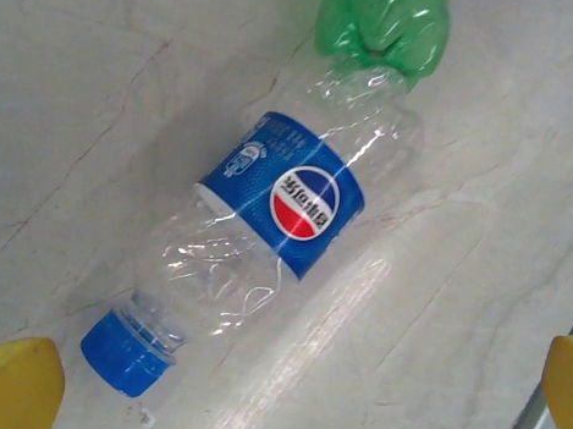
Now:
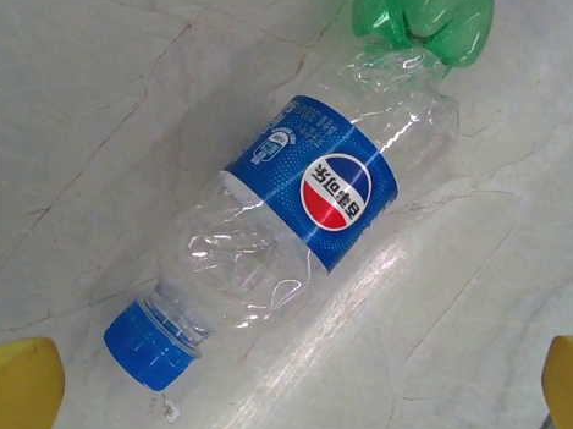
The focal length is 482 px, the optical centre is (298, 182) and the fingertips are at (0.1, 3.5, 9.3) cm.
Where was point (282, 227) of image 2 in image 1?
[254, 237]
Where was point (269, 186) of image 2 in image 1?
[241, 198]
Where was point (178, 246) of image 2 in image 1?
[154, 256]
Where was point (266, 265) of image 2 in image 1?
[239, 274]
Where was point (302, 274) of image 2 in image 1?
[273, 281]
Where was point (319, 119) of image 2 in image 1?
[289, 133]
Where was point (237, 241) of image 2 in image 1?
[210, 250]
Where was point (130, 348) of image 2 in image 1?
[106, 356]
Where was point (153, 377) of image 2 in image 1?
[129, 384]
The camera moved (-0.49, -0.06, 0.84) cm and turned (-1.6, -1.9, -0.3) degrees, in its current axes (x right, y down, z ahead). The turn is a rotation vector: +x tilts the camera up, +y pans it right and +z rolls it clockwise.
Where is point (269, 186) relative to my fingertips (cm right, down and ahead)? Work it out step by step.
Same point in image 1: (241, 198)
Lens distortion: small
Without the rotation = (241, 198) rotated by (1.6, 1.9, 0.3) degrees = (257, 184)
Disparity in x = 257 − 269 = -12 px
Pixels from centre = 257 − 298 = -41 px
Depth = (focal length × move right − pixels from centre × move ahead) / disparity = (482 × (-0.49) − (-41) × 0.84) / (-12) = (-236.18 − (-34.44)) / (-12) = -201.74 / (-12) = 16.8 cm
Right of the camera = (x − centre x) × depth / focal length = (269 − 298) × 16.8 / 482 = -1.0 cm
Down from the camera = (y − centre y) × depth / focal length = (186 − 182) × 16.8 / 482 = 0.1 cm
From the fingertips = (right, down, depth) − fingertips = (-1.0, 0.1, 16.8) − (0.1, 3.5, 9.3) = (-1.1, -3.4, 7.5) cm
Between the fingers? no
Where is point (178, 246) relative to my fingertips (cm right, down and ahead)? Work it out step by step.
Same point in image 1: (154, 256)
Lens distortion: small
Without the rotation = (154, 256) rotated by (1.6, 1.9, 0.3) degrees = (171, 241)
Disparity in x = 171 − 178 = -7 px, too small to triangulate
Depth ≈ 16.3 cm
Right of the camera = (x − centre x) × depth / focal length = (178 − 298) × 16.3 / 482 = -4.1 cm
Down from the camera = (y − centre y) × depth / focal length = (246 − 182) × 16.3 / 482 = 2.2 cm
From the fingertips = (right, down, depth) − fingertips = (-4.1, 2.2, 16.3) − (0.1, 3.5, 9.3) = (-4.2, -1.3, 7.0) cm
Between the fingers? no
